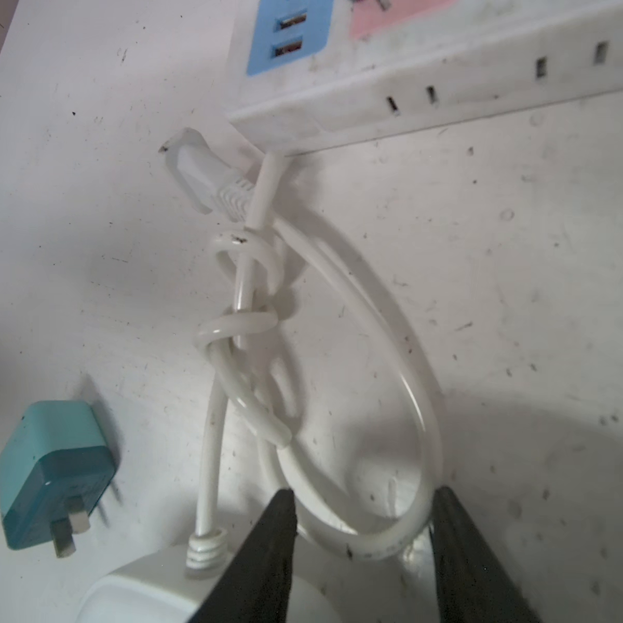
**Will moving the gripper forward by 4 centimeters undershoot the blue socket block @ x=294, y=22 at the fingertips?**
Yes.

**Should the gripper move down or up in the image to stay away from the blue socket block @ x=294, y=22?**
Down.

**Moving left or right — which one takes the gripper away from the teal plug?**
Right.

**Which direction, right or left, would a robot push the teal plug to get it to the blue socket block @ x=294, y=22?**
Right.

**Which way does the teal plug have to go in the picture to reach the blue socket block @ x=294, y=22? Up or down?**
Up.

